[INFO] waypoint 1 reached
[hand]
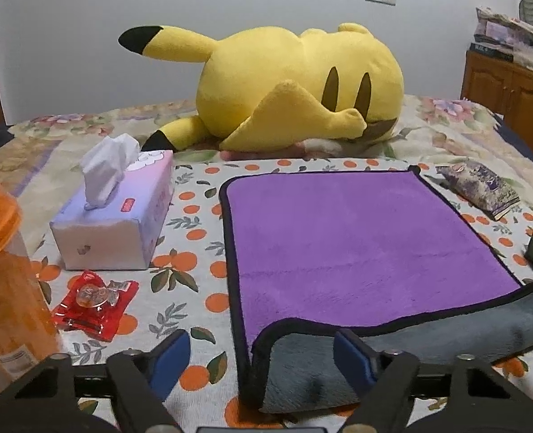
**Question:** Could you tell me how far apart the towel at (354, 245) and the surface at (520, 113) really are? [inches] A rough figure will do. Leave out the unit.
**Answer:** 62

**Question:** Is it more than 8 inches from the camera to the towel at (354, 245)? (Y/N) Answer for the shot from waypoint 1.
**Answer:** Y

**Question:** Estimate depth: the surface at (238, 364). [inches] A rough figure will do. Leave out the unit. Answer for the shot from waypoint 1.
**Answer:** 8

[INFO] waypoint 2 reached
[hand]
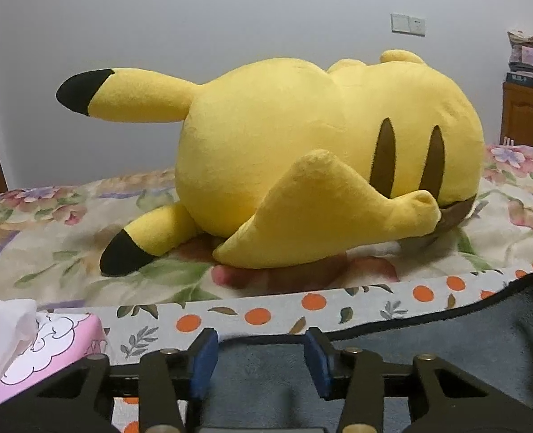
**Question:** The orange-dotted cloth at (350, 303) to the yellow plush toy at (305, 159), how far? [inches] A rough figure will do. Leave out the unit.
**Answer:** 5

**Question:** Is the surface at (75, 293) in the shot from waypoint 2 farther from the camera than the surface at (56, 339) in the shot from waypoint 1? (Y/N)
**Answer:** Y

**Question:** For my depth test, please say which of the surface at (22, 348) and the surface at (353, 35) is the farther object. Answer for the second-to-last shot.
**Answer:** surface at (353, 35)

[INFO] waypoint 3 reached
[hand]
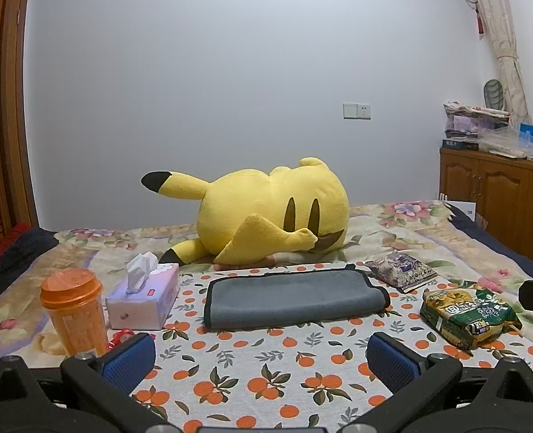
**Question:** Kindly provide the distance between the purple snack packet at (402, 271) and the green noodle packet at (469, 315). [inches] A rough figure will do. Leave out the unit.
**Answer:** 8

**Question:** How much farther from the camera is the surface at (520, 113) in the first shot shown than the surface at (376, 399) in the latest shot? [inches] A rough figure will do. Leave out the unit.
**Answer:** 36

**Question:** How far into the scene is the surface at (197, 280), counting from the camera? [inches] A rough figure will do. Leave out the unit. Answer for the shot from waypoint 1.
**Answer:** 11

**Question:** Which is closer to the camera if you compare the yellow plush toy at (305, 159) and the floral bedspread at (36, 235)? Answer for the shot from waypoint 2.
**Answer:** yellow plush toy

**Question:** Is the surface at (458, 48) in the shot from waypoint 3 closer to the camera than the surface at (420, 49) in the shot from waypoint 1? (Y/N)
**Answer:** N

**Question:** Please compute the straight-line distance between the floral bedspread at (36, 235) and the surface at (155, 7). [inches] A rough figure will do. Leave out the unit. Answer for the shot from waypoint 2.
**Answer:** 45

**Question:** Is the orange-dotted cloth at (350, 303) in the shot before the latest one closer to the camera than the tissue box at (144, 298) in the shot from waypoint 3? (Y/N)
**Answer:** Y

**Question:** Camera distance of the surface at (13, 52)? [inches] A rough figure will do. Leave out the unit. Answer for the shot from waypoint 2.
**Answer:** 42

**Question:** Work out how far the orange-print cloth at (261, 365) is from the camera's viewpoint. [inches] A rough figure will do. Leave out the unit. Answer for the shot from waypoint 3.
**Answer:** 16

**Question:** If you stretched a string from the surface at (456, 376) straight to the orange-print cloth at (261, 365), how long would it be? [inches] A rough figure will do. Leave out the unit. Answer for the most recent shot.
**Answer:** 14

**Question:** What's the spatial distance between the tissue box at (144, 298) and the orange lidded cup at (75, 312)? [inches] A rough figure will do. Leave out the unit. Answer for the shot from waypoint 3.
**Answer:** 6

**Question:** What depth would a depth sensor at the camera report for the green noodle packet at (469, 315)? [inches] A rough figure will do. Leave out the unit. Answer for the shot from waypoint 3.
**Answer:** 16

